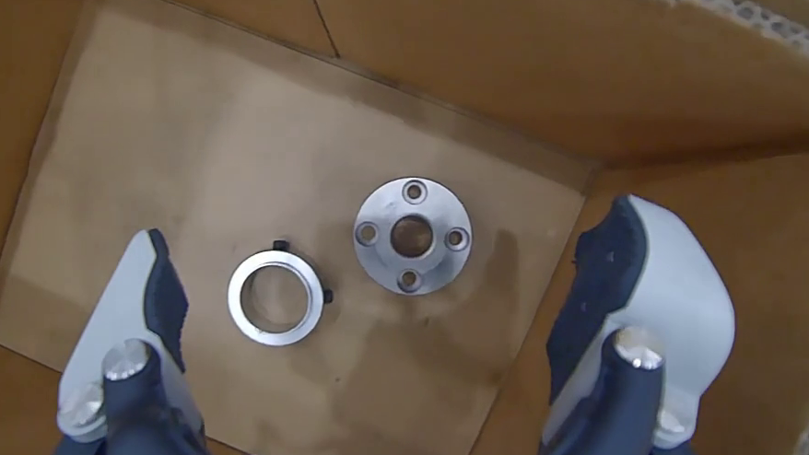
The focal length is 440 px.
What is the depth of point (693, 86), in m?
0.103
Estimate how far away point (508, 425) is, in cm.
21.0
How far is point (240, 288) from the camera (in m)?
0.222
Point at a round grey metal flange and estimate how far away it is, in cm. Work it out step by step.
Location: (414, 237)
Opposite edges: (401, 179), (423, 293)
Size in the image = sqrt((423 - 401)^2 + (293 - 179)^2) = 116 px
True size ≈ 5.4 cm
Distance = focal length * true size / size in the image = 440 * 5.4 / 116 = 20.5 cm
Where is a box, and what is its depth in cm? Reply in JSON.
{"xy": [102, 7], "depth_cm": 23.0}
